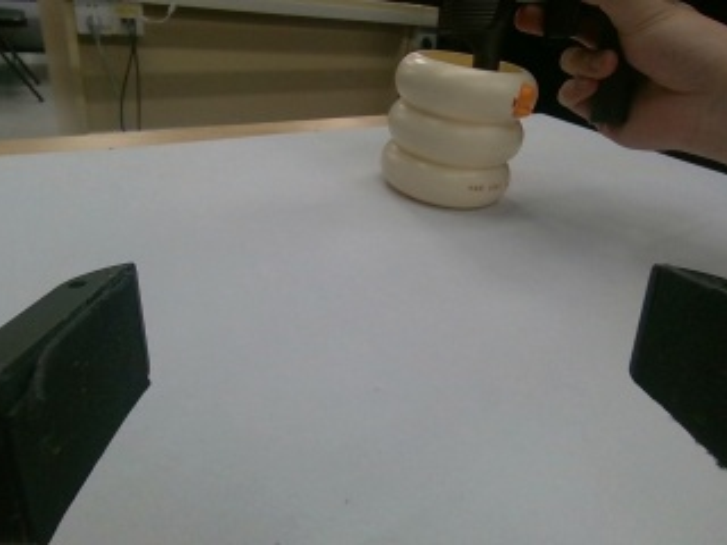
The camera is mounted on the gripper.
| pixel (262,26) distance from lens | 58.8 inches |
| measured depth of pixel (253,250) | 11.1 inches |
| pixel (121,316) depth value | 3.2 inches |
| depth difference (pixel (107,116) farther than pixel (632,296)) | 43.6 inches |
